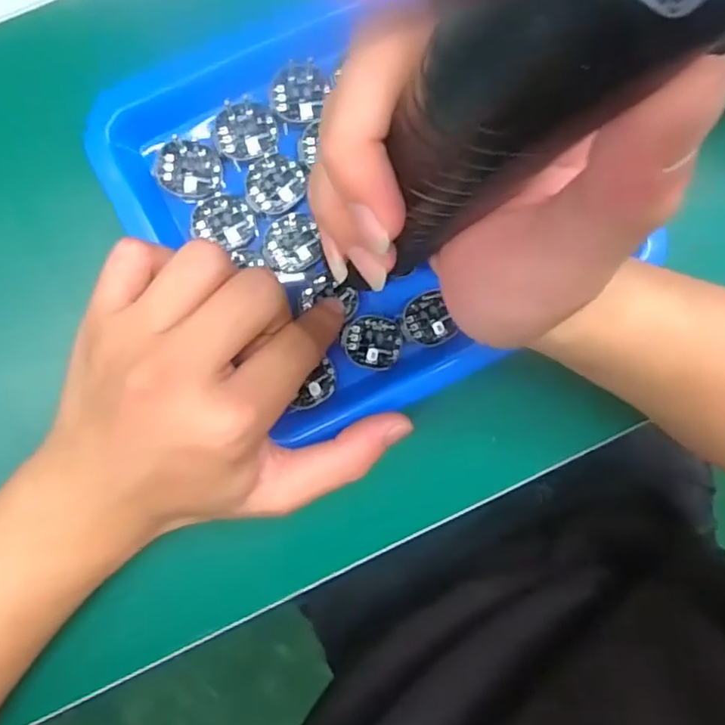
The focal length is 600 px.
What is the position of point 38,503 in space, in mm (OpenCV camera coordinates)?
(-128, 55, 243)

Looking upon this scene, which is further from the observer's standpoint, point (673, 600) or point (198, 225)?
point (673, 600)

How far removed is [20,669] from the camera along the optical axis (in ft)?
0.868

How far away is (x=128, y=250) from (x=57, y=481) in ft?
0.314

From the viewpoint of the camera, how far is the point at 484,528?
1.542 ft

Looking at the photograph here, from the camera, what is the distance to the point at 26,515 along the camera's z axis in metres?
0.243

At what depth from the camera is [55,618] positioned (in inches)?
10.32

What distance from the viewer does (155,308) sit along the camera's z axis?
0.692ft

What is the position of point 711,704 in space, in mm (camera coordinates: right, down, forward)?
(137, 134, 239)

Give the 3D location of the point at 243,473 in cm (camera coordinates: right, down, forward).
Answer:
(-4.4, 4.0, 22.3)

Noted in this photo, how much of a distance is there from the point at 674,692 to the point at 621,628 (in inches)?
2.67

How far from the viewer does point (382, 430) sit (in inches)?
9.63

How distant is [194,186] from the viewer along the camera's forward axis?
0.889ft

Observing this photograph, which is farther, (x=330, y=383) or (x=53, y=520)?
(x=330, y=383)

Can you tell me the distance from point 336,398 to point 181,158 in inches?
5.06

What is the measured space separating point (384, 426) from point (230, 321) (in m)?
0.077

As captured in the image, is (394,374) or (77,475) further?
(394,374)

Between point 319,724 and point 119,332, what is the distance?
0.235 meters

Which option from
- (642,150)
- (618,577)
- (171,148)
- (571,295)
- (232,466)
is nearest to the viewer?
(642,150)

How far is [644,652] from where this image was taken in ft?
0.957

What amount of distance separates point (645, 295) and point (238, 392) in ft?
0.488

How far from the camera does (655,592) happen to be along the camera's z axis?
362mm

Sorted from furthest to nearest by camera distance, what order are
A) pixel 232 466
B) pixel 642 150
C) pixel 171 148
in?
pixel 171 148 → pixel 232 466 → pixel 642 150
